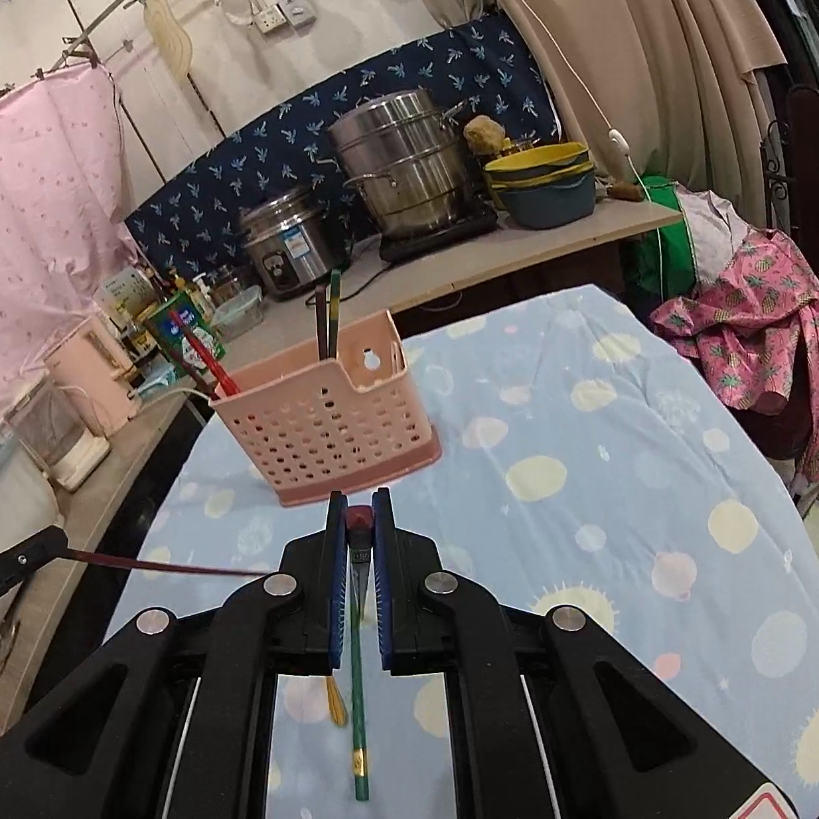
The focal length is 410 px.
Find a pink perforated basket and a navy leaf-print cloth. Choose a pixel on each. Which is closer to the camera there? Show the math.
Pink perforated basket: at (345, 421), depth ≈ 37.2 cm
Navy leaf-print cloth: at (478, 62), depth ≈ 81.7 cm
Compare the depths: 37.2 < 81.7
Closer to the camera: pink perforated basket
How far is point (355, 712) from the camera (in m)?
0.225
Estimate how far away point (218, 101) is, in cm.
104.1
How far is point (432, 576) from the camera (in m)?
0.079
